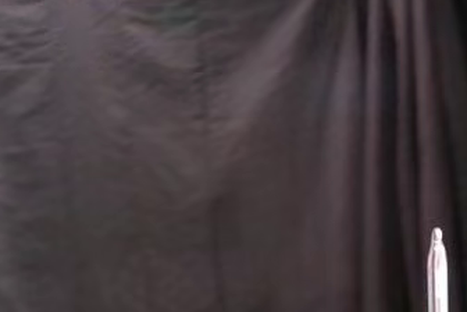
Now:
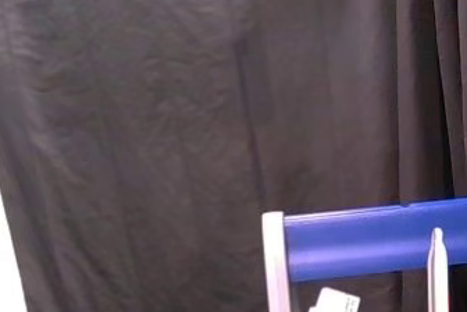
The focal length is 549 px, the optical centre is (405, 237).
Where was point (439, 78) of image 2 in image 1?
[403, 248]
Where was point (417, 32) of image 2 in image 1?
[383, 206]
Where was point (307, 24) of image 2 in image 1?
[281, 188]
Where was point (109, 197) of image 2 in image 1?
out of view
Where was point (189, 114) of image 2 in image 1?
[159, 266]
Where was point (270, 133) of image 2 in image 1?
[238, 287]
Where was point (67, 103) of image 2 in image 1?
[37, 250]
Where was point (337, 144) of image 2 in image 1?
[303, 301]
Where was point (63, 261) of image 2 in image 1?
out of view
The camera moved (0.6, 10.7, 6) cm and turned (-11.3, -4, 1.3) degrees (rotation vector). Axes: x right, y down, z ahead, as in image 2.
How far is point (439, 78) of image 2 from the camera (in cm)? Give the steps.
Same point in image 1: (403, 248)
Lens distortion: small
Corrected for the turn = (403, 248) rotated by (11.3, 4, -1.3) degrees = (441, 138)
Shift in y = 138 − 78 = 60 px
Pixels from centre = 138 − 237 = -99 px
Depth = (focal length × move down − pixels from centre × move ahead) ÷ shift = (549 × 10.7 − (-99) × 6) ÷ 60 = (5874.3 − (-594)) ÷ 60 = 6468.3 ÷ 60 = 107.8 cm
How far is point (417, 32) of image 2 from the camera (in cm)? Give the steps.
Same point in image 1: (383, 206)
Lens distortion: small
Corrected for the turn = (383, 206) rotated by (11.3, 4, -1.3) degrees = (419, 95)
Shift in y = 95 − 32 = 63 px
Pixels from centre = 95 − 237 = -142 px
Depth = (focal length × move down − pixels from centre × move ahead) ÷ shift = (549 × 10.7 − (-142) × 6) ÷ 63 = (5874.3 − (-852)) ÷ 63 = 6726.3 ÷ 63 = 106.8 cm
